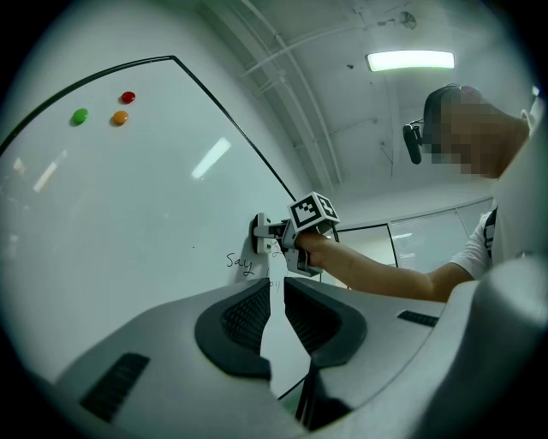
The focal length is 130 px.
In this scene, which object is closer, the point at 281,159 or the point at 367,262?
the point at 367,262

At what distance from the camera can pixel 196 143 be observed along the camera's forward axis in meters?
0.25

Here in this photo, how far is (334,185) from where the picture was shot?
8.491ft

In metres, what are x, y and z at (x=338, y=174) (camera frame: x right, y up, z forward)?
(1.236, 0.847, 2.322)

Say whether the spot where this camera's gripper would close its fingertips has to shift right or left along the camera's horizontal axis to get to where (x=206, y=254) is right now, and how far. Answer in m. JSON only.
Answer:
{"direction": "left", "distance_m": 0.145}

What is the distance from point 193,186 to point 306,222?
23.7cm

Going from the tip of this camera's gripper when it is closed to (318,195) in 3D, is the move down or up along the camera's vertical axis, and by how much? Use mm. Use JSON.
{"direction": "up", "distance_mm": 98}

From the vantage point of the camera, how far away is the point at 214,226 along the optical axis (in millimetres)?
262

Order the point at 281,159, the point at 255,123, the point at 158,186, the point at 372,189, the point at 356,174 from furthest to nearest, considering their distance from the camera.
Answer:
the point at 356,174 > the point at 372,189 > the point at 281,159 > the point at 255,123 > the point at 158,186

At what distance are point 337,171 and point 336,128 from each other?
2.641 ft

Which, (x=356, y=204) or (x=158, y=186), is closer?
(x=158, y=186)

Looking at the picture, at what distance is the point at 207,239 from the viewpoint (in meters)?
0.24

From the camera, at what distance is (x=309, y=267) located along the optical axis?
262 millimetres

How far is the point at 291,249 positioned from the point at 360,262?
13.7cm

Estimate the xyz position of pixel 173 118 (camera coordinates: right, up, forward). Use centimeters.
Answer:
(-22.7, 22.0, 20.0)

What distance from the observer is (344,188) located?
7.982ft

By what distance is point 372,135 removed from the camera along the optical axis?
1712 millimetres

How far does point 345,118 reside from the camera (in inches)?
63.78

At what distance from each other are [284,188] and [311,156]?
1.91 metres

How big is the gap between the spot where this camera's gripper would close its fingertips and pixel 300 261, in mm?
165

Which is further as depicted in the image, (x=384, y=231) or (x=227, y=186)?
(x=384, y=231)

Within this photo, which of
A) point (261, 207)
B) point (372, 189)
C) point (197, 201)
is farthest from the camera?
point (372, 189)

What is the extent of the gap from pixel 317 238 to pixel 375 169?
9.898 ft

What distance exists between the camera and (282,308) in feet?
1.29

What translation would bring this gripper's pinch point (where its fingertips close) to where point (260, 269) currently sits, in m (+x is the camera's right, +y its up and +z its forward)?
(-0.050, -0.094, 0.241)

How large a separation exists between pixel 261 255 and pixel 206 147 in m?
0.33

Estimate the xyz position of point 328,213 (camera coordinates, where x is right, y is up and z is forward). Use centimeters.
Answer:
(10.1, 0.7, 23.8)
